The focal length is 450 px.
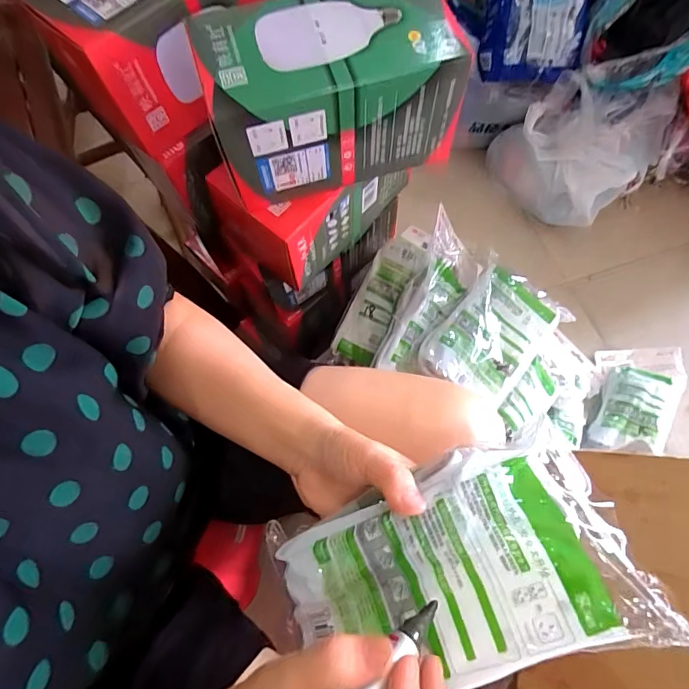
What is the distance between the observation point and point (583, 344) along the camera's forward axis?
858 millimetres

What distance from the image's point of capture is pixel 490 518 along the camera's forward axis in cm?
25.6

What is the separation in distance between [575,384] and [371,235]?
0.398 metres

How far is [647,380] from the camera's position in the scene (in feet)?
2.575

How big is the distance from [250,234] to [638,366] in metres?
0.761

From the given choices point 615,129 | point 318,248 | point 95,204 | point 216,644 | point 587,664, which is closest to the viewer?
point 95,204

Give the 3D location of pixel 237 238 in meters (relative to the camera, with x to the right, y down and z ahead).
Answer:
(-0.130, -0.130, 0.545)

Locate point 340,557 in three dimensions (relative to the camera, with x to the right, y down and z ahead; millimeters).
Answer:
(-2, 133, 281)

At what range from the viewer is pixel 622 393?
0.778 m

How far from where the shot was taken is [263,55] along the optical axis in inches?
14.23

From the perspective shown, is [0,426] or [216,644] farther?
[216,644]

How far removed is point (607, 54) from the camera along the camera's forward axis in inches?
31.18

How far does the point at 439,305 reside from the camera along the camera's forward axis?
576 mm

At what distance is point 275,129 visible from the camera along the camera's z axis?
0.363 metres

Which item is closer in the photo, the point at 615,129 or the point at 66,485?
the point at 66,485

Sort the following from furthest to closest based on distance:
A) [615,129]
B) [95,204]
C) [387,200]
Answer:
1. [615,129]
2. [387,200]
3. [95,204]

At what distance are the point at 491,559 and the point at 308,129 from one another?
13.60 inches

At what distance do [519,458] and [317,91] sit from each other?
0.302 m

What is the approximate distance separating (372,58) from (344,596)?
0.397 meters

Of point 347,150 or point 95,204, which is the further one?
point 347,150

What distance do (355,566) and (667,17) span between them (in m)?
1.080

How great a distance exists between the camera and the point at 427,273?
1.880ft

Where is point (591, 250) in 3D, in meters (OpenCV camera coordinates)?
(0.530, -0.201, 0.941)
